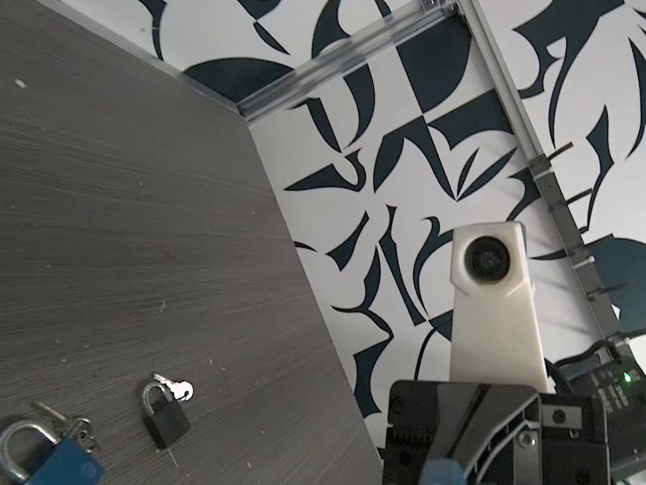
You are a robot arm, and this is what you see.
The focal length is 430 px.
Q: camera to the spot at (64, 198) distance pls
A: About 43.9 cm.
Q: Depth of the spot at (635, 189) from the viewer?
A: About 61.2 cm.
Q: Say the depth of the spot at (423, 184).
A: About 76.5 cm.
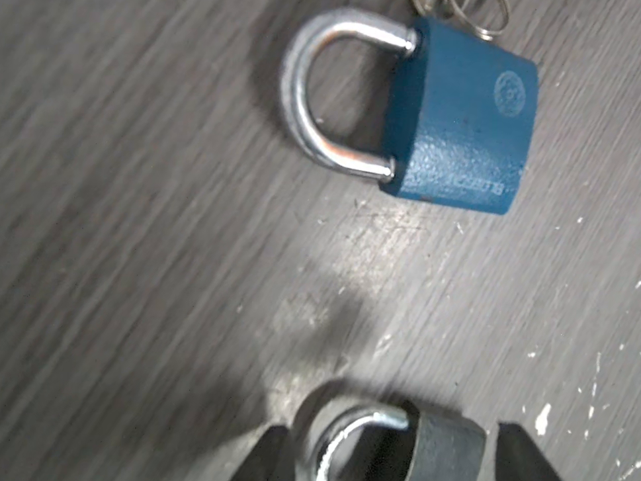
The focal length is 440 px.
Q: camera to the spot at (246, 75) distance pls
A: About 9.0 cm.
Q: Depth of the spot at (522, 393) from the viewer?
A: About 14.5 cm.
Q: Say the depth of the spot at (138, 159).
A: About 8.7 cm.
